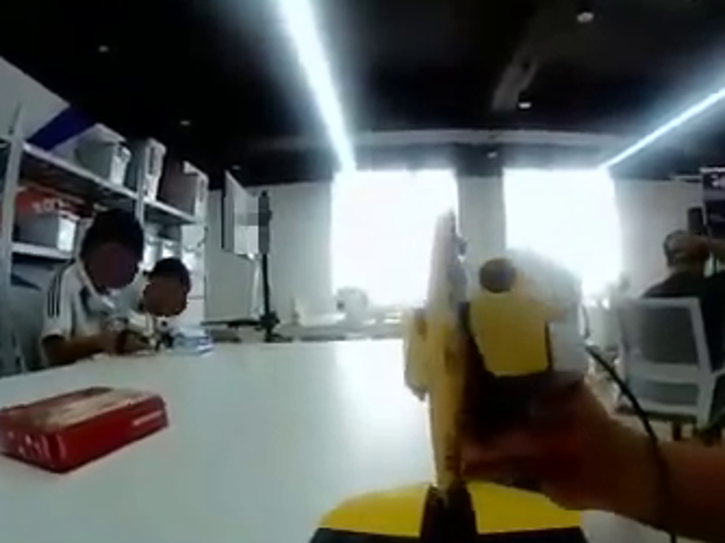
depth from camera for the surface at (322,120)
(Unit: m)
4.406 m.
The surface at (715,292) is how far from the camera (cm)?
139.2 cm.
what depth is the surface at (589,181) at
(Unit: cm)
476.8 cm.
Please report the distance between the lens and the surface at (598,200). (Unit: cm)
471.8 cm.
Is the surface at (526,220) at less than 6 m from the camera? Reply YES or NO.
YES.
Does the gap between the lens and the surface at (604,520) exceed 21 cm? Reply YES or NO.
YES.
